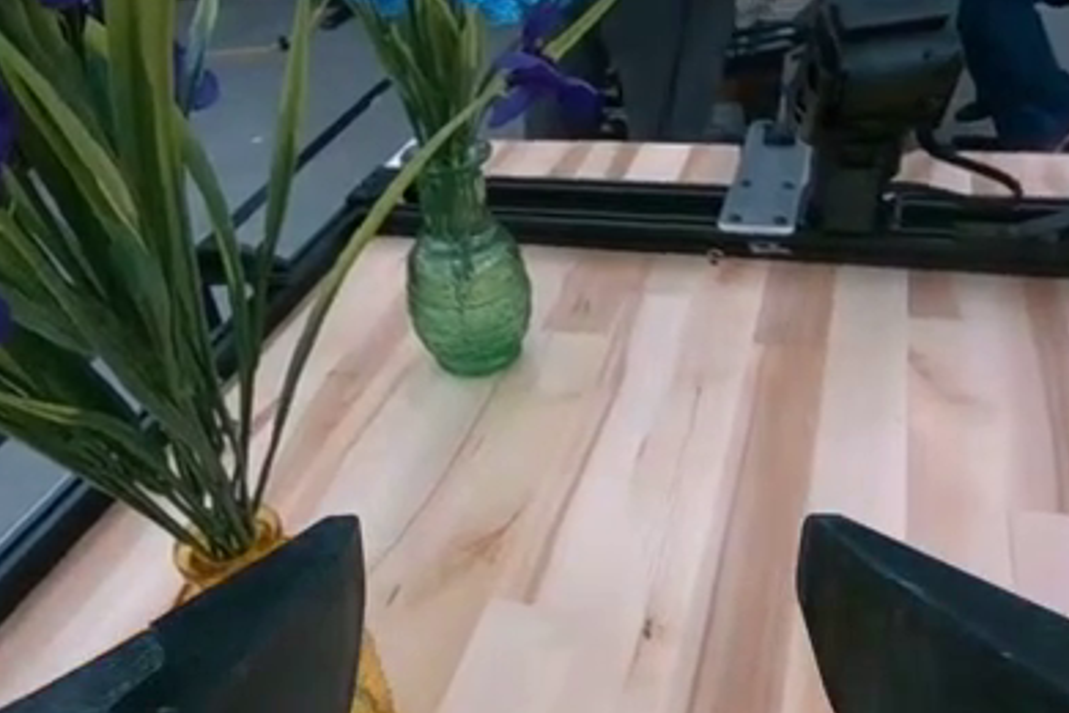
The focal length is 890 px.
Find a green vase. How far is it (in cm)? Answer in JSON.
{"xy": [470, 289], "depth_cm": 50.7}
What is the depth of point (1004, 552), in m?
0.392
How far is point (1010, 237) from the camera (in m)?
0.558
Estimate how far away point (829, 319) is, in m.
0.550
